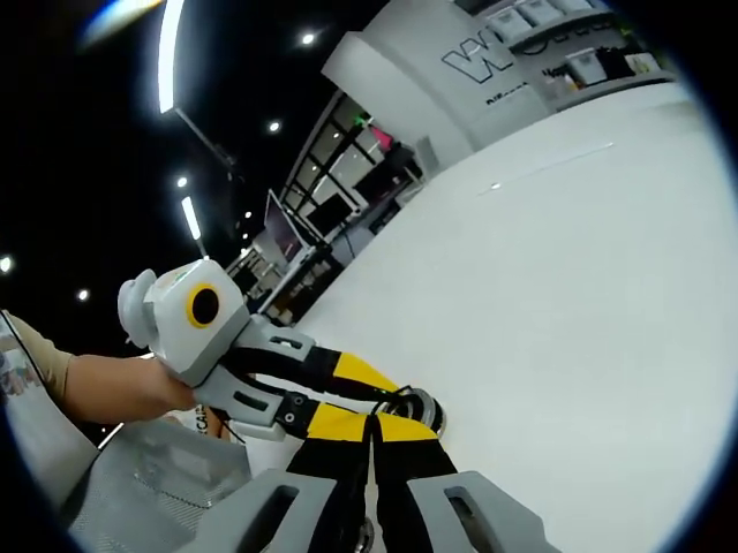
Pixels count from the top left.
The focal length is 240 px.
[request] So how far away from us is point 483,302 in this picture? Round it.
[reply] Around 8 inches.
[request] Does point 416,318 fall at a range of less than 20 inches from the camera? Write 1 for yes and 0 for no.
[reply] 1
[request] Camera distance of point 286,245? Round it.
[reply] Around 34 inches.
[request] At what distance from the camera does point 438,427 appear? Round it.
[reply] Around 5 inches.
